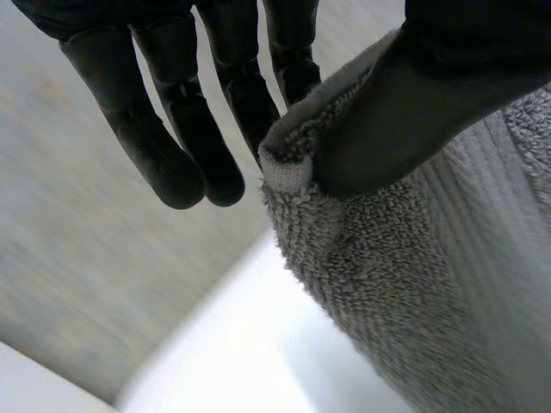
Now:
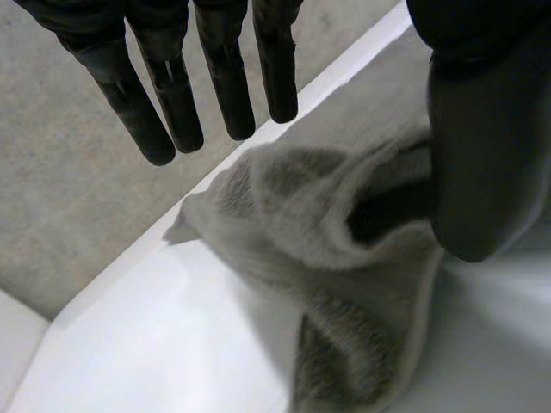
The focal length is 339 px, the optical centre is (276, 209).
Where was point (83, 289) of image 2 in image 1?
[144, 367]
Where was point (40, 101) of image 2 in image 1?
[99, 177]
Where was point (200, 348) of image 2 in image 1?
out of view
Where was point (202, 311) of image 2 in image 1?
out of view
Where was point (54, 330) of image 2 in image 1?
out of view
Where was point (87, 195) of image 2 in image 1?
[146, 268]
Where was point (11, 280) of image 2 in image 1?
[72, 364]
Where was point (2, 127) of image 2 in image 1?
[61, 208]
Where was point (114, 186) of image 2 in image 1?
[173, 256]
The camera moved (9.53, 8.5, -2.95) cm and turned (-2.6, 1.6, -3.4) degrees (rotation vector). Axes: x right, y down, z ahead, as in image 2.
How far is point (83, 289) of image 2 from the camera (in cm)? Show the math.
In image 1: (144, 367)
Lens distortion: small
Corrected for the turn = (144, 367) rotated by (2.6, -1.6, 3.4) degrees = (127, 342)
Disparity in y = 342 - 289 = 53 px
Pixels from centre = 342 - 209 = 133 px
Depth = (focal length * move down - pixels from centre * move ahead) / disparity = (339 * 8.5 - 133 * (-2.95)) / 53 = (2881.5 - (-392.35)) / 53 = 3273.85 / 53 = 61.8 cm
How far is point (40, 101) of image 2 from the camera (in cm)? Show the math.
In image 1: (99, 177)
Lens distortion: small
Corrected for the turn = (99, 177) rotated by (2.6, -1.6, 3.4) degrees = (88, 150)
Disparity in y = 150 - 101 = 49 px
Pixels from centre = 150 - 209 = -59 px
Depth = (focal length * move down - pixels from centre * move ahead) / disparity = (339 * 8.5 - (-59) * (-2.95)) / 49 = (2881.5 - 174.05) / 49 = 2707.45 / 49 = 55.3 cm
